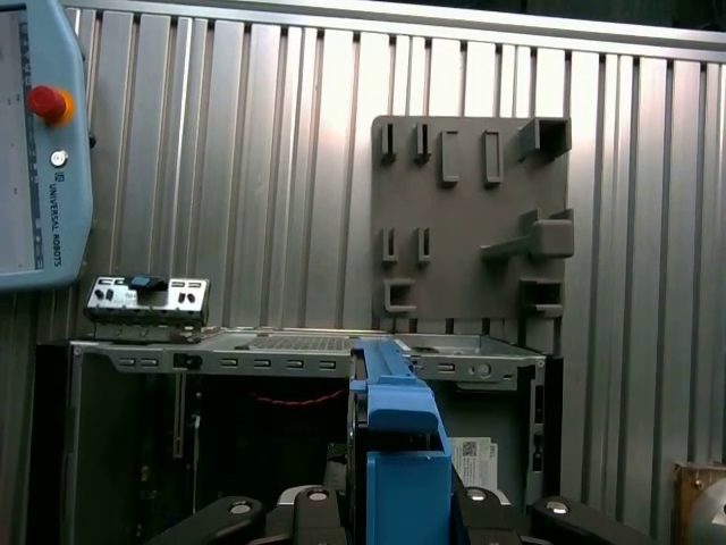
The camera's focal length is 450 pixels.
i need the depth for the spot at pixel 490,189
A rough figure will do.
0.48m
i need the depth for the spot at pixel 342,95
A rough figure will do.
0.49m
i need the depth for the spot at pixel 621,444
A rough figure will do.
0.49m
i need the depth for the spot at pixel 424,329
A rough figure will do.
0.48m
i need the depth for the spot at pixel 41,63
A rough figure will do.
0.43m
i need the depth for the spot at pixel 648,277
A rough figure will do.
0.50m
